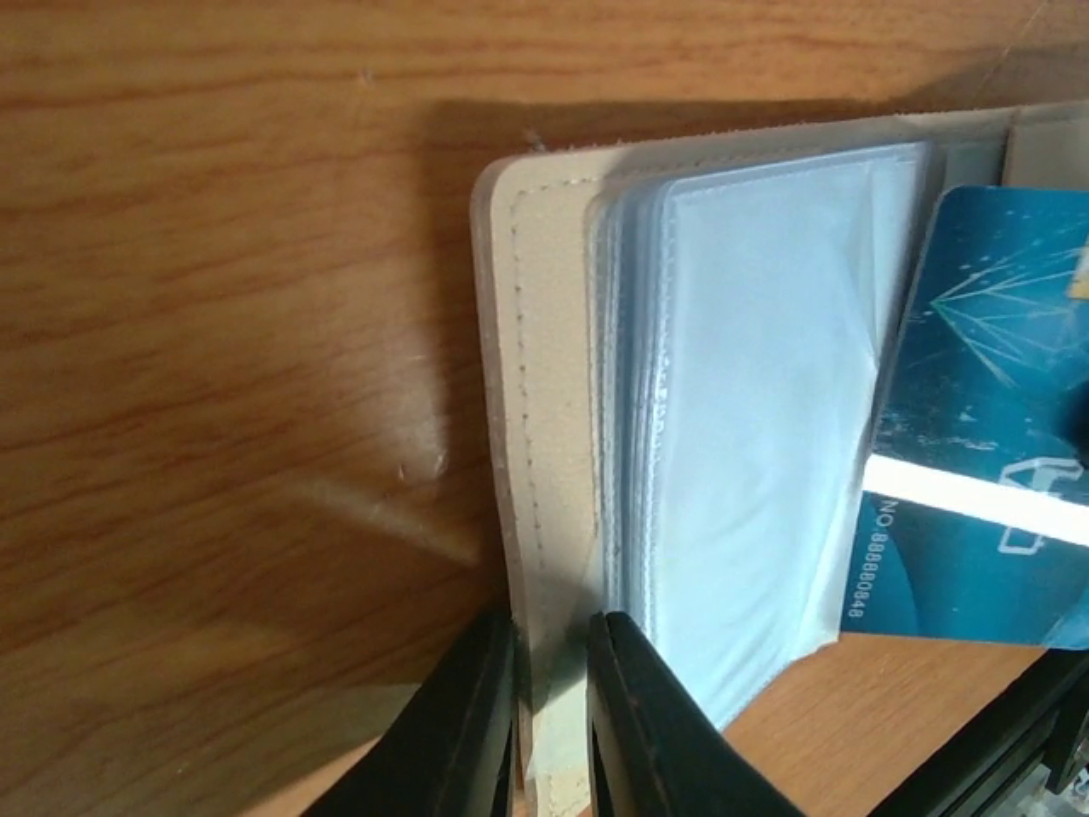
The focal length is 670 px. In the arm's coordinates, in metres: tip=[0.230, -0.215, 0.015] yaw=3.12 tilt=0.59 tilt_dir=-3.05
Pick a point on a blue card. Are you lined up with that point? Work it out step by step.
Blue card: pixel (992, 361)
Spot straight below the gripper: (548, 654)
Error right in the picture ≈ 0.076 m
Error up in the picture ≈ 0.035 m
Picture right, in the arm's axes = (cos(yaw), sin(yaw)) = (cos(3.12), sin(3.12)) = (-1.000, 0.022)
Picture up, in the arm's axes = (-sin(yaw), cos(yaw)) = (-0.022, -1.000)
Move = error right × picture right + error up × picture up = 0.076 × (-1.000, 0.022) + 0.035 × (-0.022, -1.000) = (-0.077, -0.033) m
Goal = tip + move = (0.230, -0.215) + (-0.077, -0.033) = (0.153, -0.248) m
Distance to move = √((-0.077)² + (-0.033)²) = 0.084 m
Lined up (within 0.02 m)? 0.084 ≥ 0.02, so no
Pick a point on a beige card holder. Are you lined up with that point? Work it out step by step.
Beige card holder: pixel (535, 203)
Spot straight below the gripper: (548, 654)
Error right in the picture ≈ -0.001 m
Error up in the picture ≈ 0.061 m
Picture right, in the arm's axes = (cos(yaw), sin(yaw)) = (cos(3.12), sin(3.12)) = (-1.000, 0.022)
Picture up, in the arm's axes = (-sin(yaw), cos(yaw)) = (-0.022, -1.000)
Move = error right × picture right + error up × picture up = -0.001 × (-1.000, 0.022) + 0.061 × (-0.022, -1.000) = (0.000, -0.061) m
Goal = tip + move = (0.230, -0.215) + (0.000, -0.061) = (0.230, -0.276) m
Distance to move = √(0.000² + (-0.061)²) = 0.061 m
Lined up (within 0.02 m)? 0.061 ≥ 0.02, so no
